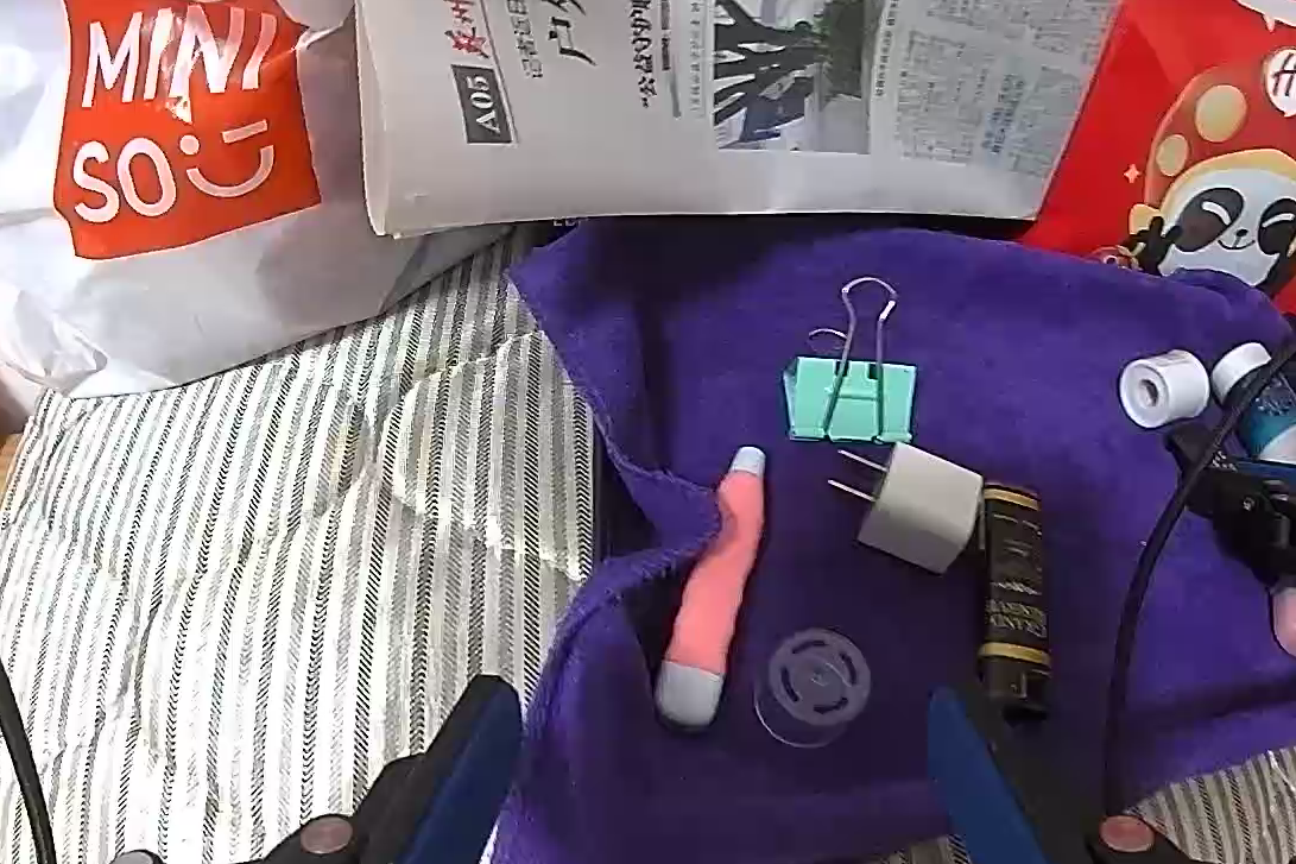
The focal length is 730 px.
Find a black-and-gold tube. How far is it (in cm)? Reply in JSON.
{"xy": [1013, 596], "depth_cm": 20.5}
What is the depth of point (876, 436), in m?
0.239
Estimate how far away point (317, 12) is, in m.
0.118
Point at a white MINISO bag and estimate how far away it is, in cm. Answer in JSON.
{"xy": [155, 103], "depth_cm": 12.1}
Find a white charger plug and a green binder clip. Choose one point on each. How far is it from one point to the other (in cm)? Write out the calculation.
White charger plug: at (921, 522), depth ≈ 20.2 cm
Green binder clip: at (849, 393), depth ≈ 23.5 cm
Offset across the image ≈ 4.4 cm
Depth offset = 23.5 − 20.2 = 3.3 cm
Total distance = √(offset across the image² + depth offset²) = √(4.4² + 3.3²) = 5.5 cm
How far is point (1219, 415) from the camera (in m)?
0.287
